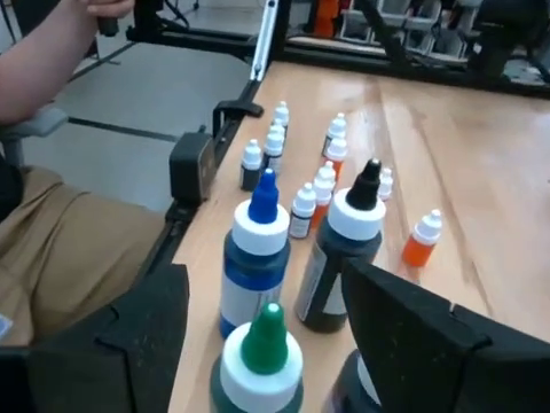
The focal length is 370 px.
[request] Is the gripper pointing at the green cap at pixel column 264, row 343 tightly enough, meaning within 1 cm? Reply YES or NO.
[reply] NO
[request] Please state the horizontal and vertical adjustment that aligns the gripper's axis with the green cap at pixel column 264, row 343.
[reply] right: 0.1 cm; down: 3.3 cm
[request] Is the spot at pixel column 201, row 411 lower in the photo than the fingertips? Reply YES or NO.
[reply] YES
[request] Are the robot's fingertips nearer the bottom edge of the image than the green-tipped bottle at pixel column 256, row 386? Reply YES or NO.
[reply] NO
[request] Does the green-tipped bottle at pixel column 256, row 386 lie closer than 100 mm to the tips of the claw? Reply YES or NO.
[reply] YES
